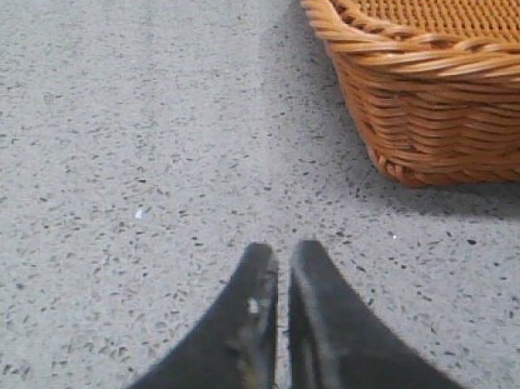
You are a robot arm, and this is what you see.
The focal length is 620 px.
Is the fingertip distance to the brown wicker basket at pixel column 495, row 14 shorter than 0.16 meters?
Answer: nope
